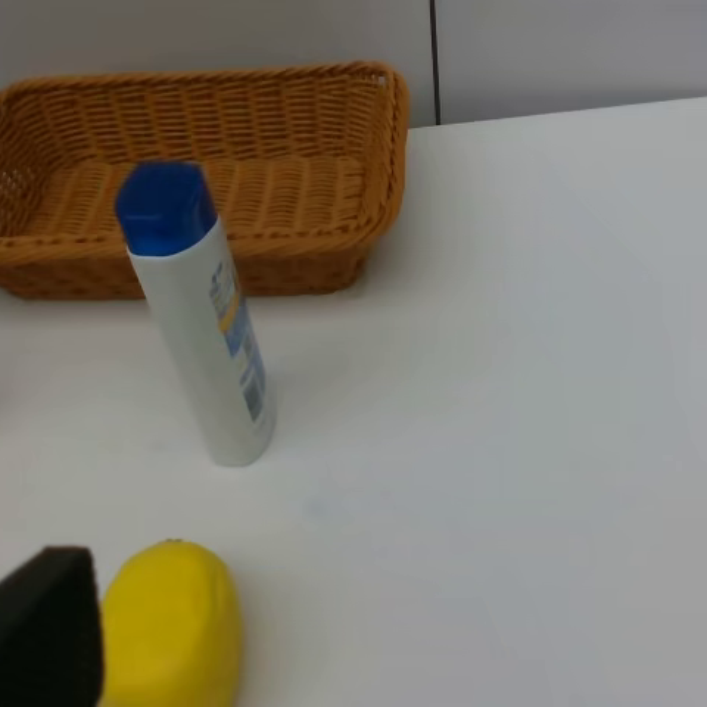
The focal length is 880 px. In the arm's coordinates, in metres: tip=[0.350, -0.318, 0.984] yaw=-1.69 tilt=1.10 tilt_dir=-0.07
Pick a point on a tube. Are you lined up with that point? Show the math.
Tube: at (196, 315)
Going straight down, the gripper lands: below the picture
Offset right in the picture ≈ -0.098 m
Offset up in the picture ≈ 0.213 m
Picture right, in the arm's axes = (cos(yaw), sin(yaw)) = (cos(-1.69), sin(-1.69)) = (-0.119, -0.993)
Picture up, in the arm's axes = (-sin(yaw), cos(yaw)) = (0.993, -0.119)
Move = offset right × picture right + offset up × picture up = -0.098 × (-0.119, -0.993) + 0.213 × (0.993, -0.119) = (0.223, 0.072) m
New position = tip + move = (0.350, -0.318) + (0.223, 0.072) = (0.573, -0.246) m
Distance to move = √(0.223² + 0.072²) = 0.234 m
Lined up (within 0.02 m)? 0.234 ≥ 0.02, so no
